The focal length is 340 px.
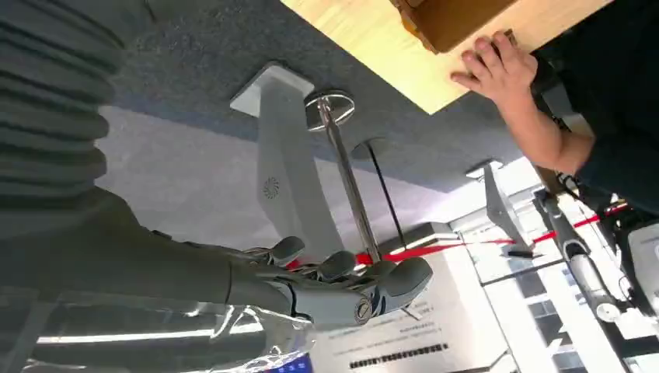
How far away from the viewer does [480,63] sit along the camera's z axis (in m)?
0.538

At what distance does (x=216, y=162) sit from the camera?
196.1cm

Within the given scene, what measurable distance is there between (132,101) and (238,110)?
1.458 feet

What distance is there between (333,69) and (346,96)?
21.8 centimetres

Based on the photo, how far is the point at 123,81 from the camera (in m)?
1.262

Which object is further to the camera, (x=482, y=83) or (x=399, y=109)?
(x=399, y=109)

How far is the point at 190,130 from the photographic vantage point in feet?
5.381

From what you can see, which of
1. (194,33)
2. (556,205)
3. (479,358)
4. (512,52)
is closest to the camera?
(512,52)

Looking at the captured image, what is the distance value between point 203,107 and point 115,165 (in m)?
0.608

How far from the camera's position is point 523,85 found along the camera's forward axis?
1.798 feet

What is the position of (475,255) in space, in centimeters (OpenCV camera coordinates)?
(237.1, 108.3, 545.4)

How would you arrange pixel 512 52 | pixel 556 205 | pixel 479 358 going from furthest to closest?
pixel 479 358 > pixel 556 205 > pixel 512 52

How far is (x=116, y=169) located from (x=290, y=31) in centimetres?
116.8

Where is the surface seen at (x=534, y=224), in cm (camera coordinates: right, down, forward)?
(306.4, 54.4, 501.5)

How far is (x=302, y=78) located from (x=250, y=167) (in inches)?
31.72

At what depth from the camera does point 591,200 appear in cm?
152.3

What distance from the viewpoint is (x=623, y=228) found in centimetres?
148.4

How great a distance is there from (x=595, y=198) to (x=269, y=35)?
1.592m

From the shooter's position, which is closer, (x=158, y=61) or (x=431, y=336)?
(x=158, y=61)

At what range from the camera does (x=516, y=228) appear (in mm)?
3095

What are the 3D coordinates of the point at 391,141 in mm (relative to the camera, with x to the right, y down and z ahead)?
(434, -341, 2399)

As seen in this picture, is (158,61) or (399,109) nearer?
(158,61)

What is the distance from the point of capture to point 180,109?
1498 millimetres
